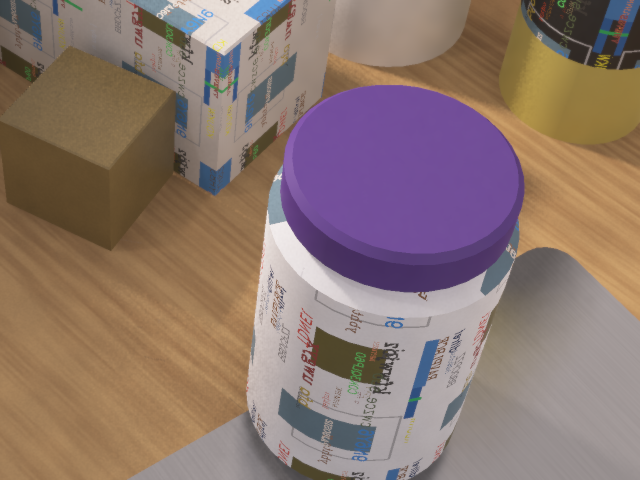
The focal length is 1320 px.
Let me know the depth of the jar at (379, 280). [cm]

Approx. 32.5 centimetres.

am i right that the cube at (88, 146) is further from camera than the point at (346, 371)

Yep.

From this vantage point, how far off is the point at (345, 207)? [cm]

Approx. 32.6 centimetres.

